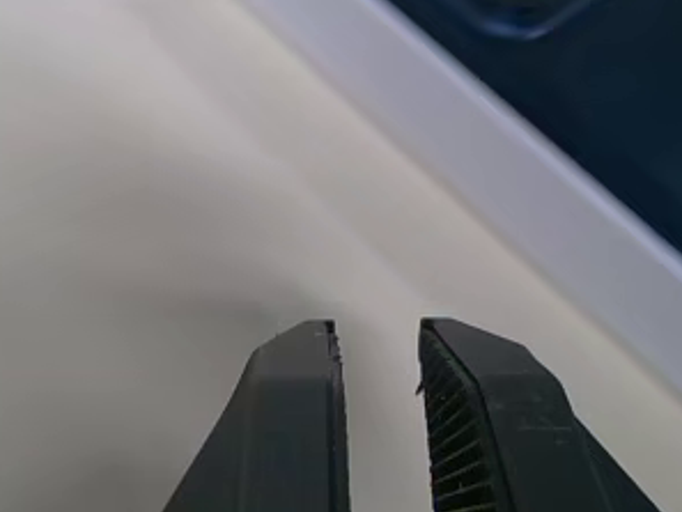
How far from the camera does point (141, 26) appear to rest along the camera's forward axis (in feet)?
0.46

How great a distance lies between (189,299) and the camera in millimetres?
119

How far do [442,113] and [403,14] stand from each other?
0.02 metres

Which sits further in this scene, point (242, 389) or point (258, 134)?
point (258, 134)

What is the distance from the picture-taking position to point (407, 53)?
13.3 centimetres

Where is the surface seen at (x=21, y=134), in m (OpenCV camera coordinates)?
(-0.045, -0.017, 0.125)

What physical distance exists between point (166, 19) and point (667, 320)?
0.287ft

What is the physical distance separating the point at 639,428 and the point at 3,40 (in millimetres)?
106

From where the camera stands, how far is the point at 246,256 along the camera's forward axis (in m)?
0.12

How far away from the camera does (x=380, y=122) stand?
14.2cm

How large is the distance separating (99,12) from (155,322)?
2.16 inches

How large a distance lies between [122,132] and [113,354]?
0.04m

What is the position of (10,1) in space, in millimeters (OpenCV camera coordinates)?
(-51, -39, 137)

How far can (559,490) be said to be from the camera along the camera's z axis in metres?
0.07

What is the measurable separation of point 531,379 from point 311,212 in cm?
6.1

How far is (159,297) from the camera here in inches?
4.63

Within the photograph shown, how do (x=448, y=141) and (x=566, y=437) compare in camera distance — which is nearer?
(x=566, y=437)

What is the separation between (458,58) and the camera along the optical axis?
132 mm

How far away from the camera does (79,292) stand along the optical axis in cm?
11.5

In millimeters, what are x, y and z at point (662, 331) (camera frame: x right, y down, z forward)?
(43, 10, 123)

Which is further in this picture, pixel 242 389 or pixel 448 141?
pixel 448 141
